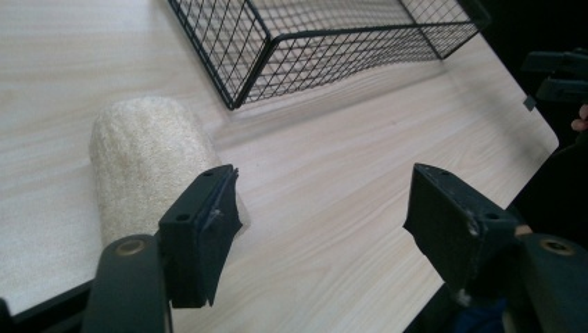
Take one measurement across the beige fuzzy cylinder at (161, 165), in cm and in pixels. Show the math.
Actual size ≈ 5.4 cm
Endpoints: (96, 175), (216, 158)
Size in pixels = √((216 - 96)² + (175 - 158)²) = 121 px
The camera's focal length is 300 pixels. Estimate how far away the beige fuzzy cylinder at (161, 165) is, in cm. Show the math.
Distance = focal length · actual size / size in pixels = 300 · 5.4 / 121 = 13.4 cm
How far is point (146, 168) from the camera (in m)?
0.129
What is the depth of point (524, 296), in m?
0.062
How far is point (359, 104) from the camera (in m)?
0.313
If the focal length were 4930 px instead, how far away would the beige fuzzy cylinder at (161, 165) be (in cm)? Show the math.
Distance = focal length · actual size / size in pixels = 4930 · 5.4 / 121 = 220.0 cm
